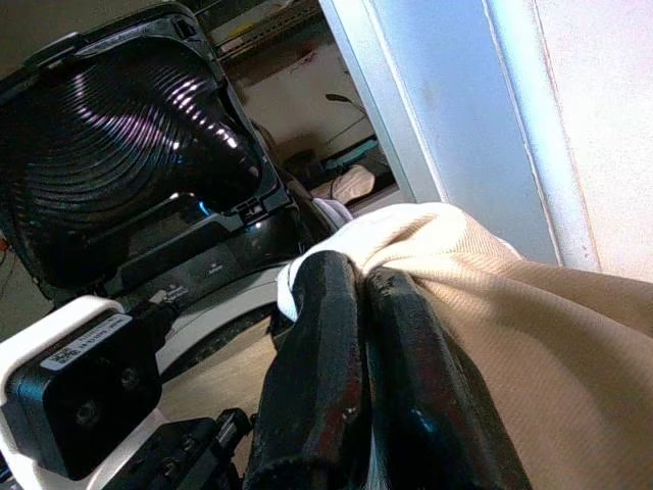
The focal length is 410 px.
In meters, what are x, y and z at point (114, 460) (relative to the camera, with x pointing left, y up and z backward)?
(0.076, -0.079, -0.148)

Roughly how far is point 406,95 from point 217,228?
511 mm

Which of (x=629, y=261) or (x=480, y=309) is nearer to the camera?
(x=480, y=309)

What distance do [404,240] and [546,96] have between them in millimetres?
121

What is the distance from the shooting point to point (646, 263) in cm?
20.7

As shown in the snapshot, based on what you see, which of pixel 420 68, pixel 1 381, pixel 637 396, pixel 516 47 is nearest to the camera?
pixel 637 396

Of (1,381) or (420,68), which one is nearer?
(1,381)

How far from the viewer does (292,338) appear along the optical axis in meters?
0.067

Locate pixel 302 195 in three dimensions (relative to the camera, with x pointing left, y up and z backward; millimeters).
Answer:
(42, 78, -721)

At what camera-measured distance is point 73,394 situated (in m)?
0.125

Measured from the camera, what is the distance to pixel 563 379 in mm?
81

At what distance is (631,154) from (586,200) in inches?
1.08

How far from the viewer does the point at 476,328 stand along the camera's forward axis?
0.309 ft

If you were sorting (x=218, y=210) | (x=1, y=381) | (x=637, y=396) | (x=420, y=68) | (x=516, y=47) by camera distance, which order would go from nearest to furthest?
(x=637, y=396), (x=1, y=381), (x=516, y=47), (x=420, y=68), (x=218, y=210)

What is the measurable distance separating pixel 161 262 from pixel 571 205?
690 mm

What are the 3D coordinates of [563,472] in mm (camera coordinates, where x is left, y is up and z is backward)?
(-40, -39, -69)

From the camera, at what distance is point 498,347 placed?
0.091m

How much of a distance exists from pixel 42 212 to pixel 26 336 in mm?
656

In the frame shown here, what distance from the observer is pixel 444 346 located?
65 millimetres

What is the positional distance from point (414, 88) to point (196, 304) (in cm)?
64.7

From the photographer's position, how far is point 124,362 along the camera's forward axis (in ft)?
0.474

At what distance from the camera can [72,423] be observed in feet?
0.407

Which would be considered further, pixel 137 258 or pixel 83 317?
pixel 137 258
